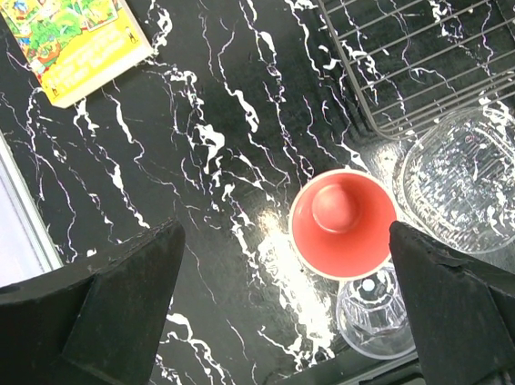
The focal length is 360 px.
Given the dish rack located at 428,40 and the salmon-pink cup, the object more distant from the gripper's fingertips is the dish rack.
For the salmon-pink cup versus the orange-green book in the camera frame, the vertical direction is down.
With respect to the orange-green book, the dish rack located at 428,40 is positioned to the right in the frame.
